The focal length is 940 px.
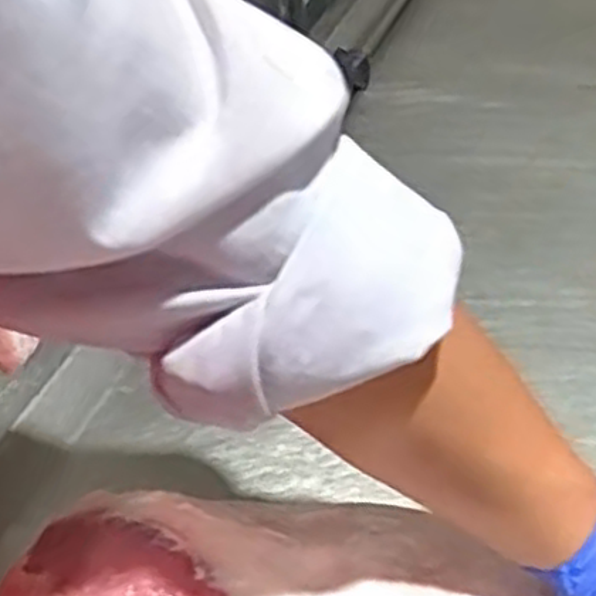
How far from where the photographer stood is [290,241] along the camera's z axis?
31.6 cm

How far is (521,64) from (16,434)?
2.059ft

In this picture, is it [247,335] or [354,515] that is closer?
[247,335]

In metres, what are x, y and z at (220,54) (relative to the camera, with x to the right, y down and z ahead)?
(-0.023, -0.075, 0.305)

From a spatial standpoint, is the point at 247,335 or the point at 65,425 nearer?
the point at 247,335

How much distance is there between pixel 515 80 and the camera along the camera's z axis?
3.061ft

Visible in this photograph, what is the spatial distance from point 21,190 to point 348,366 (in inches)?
4.58

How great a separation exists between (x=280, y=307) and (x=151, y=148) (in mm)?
64

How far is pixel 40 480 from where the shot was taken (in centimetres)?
58.2

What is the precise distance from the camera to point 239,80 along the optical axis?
1.009 ft

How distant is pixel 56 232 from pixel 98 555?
21.0 cm

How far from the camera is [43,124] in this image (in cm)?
26.5

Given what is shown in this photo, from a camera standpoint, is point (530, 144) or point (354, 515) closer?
point (354, 515)

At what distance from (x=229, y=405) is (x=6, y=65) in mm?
134

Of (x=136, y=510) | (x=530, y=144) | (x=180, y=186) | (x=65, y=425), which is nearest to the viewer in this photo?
(x=180, y=186)

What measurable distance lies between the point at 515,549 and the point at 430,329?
0.134 meters

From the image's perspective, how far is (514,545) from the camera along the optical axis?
1.295 ft

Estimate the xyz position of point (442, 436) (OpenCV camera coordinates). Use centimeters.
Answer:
(5.6, 5.4, 35.9)

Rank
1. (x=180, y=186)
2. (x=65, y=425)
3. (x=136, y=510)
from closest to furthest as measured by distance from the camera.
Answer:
(x=180, y=186), (x=136, y=510), (x=65, y=425)

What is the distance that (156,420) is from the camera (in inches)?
24.03

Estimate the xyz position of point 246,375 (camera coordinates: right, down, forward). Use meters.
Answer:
(-0.017, 0.027, 0.323)

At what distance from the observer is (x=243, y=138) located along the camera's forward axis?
30.1 cm

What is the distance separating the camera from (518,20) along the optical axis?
1.022 metres
